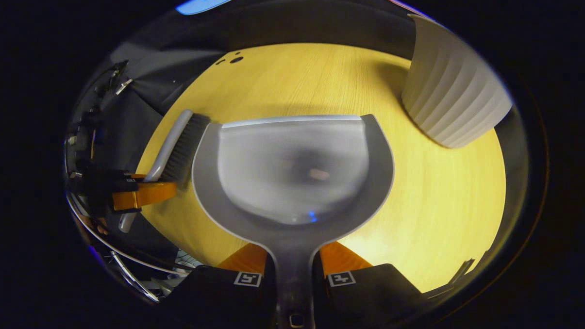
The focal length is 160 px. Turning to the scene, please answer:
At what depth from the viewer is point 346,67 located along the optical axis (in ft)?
0.93

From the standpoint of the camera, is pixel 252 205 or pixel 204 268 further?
pixel 252 205

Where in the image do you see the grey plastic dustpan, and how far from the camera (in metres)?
(292, 174), 0.159 metres

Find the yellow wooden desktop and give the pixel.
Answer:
(441, 216)

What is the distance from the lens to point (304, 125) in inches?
6.31

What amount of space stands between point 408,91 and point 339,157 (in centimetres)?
21.0

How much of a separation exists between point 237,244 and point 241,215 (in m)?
0.08

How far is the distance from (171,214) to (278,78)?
15.10 inches

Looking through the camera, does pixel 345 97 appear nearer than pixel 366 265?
No

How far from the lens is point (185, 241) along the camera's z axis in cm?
18.2

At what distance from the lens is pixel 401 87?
0.24 metres

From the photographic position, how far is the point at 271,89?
11.13 inches

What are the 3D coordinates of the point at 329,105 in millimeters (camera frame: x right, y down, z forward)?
(63, -114, 241)

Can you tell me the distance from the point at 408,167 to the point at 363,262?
0.17 m

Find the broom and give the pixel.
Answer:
(176, 143)

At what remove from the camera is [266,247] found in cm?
10.3

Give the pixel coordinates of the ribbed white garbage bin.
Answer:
[453,101]

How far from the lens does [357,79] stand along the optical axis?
0.26 m

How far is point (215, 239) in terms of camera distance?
17.9 centimetres

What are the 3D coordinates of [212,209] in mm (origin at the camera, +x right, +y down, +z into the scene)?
(-73, 47, 122)

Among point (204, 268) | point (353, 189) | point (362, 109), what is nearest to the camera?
point (204, 268)
